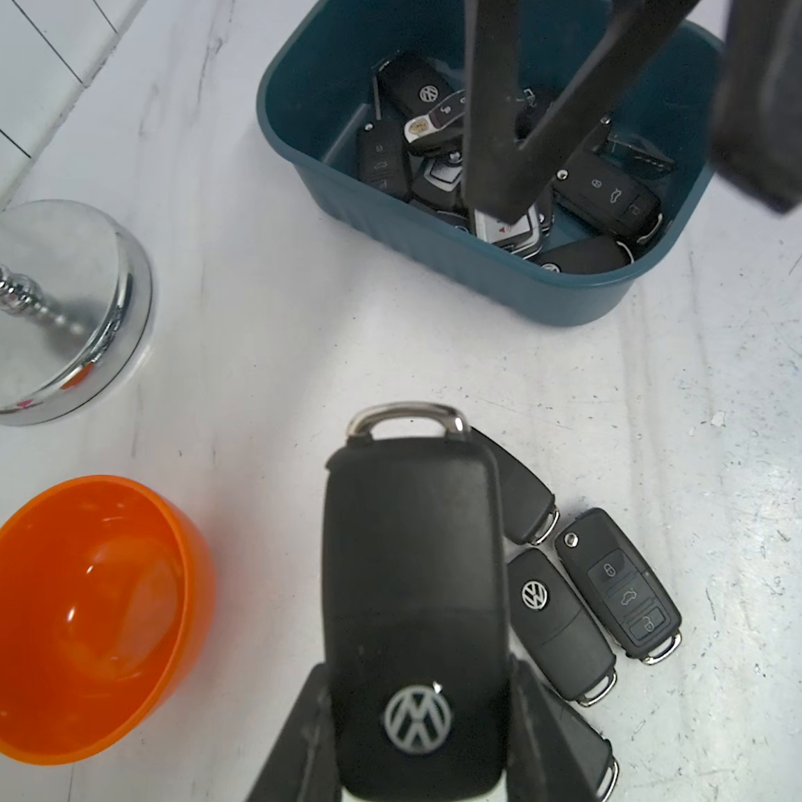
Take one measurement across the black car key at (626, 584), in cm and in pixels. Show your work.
Physical size ≈ 3.2 cm
Edges: (591, 609), (649, 568)
Apparent size = √((649 − 591)² + (609 − 568)²) = 71 px
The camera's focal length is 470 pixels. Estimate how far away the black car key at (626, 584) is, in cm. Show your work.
Distance = focal length × physical size / apparent size = 470 × 3.2 / 71 = 21.2 cm
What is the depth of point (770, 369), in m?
0.254
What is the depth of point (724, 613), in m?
0.225
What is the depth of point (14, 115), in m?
0.366
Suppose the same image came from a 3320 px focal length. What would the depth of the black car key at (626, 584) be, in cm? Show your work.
Distance = focal length × physical size / apparent size = 3320 × 3.2 / 71 = 149.6 cm
